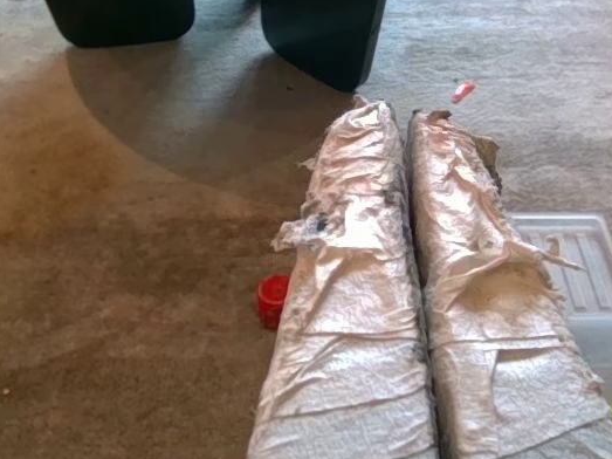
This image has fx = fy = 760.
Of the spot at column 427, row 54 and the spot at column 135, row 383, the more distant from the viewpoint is the spot at column 427, row 54.
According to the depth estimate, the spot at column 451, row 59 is 1.38 metres from the camera.
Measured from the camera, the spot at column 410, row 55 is 1.38 metres away.
